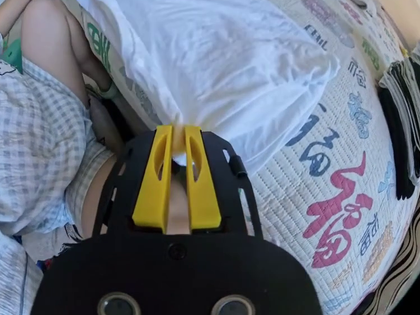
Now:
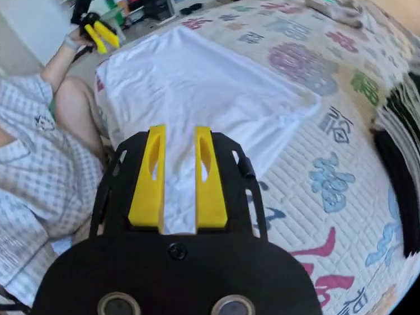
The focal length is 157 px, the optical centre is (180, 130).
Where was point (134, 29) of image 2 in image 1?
out of view
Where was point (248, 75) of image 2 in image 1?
[287, 7]
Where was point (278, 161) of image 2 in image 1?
[327, 88]
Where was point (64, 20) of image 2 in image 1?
out of view
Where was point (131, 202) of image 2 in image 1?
on the gripper
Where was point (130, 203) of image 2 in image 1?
on the gripper
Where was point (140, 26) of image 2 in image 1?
out of view
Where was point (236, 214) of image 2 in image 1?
on the gripper
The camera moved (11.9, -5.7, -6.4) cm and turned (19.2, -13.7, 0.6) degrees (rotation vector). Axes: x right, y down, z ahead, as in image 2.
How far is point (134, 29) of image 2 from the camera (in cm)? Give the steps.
Same point in image 1: out of view, so can't triangulate
Depth by eye ~ 168.3 cm
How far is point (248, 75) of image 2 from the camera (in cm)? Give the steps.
Same point in image 1: (287, 7)
Lens distortion: too large to triangulate
Depth by eye ~ 27.6 cm
